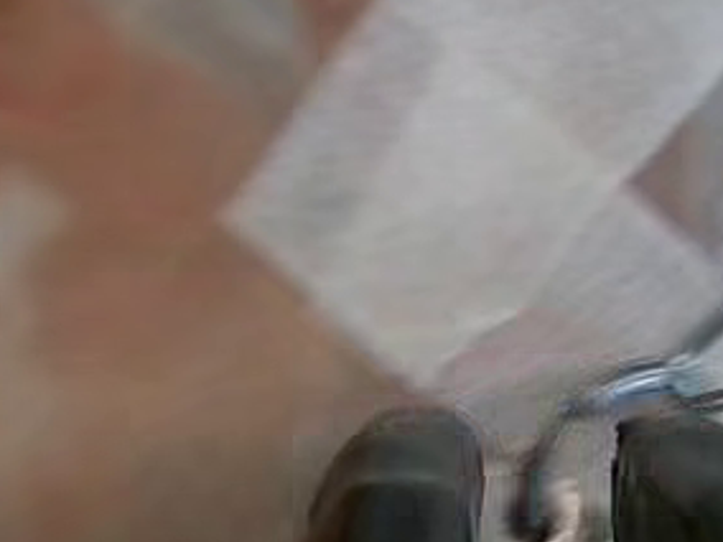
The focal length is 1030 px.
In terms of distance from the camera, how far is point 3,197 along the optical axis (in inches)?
3.99

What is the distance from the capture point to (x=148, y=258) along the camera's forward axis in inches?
4.08

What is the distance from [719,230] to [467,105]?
0.106 ft

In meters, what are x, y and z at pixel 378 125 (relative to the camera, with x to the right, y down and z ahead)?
(0.002, -0.014, 0.105)

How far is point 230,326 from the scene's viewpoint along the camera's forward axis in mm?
106

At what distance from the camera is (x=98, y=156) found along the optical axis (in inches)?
3.99

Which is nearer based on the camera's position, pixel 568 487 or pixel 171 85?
pixel 171 85

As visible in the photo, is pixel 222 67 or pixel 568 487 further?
pixel 568 487

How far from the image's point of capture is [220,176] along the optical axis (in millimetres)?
103

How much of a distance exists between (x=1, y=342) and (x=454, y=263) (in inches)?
1.81

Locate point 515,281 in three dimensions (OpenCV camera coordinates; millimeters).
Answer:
(17, 1, 111)

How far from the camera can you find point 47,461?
0.11 m

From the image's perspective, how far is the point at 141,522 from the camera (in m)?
0.11

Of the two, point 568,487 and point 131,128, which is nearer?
point 131,128

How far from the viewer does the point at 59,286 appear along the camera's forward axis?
0.339 feet

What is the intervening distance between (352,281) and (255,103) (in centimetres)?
2.0

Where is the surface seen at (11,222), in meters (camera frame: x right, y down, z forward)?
(-0.033, -0.004, 0.101)

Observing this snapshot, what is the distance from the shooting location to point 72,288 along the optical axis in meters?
0.10

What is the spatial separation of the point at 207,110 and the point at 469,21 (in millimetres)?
27

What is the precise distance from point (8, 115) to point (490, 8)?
4.7 cm
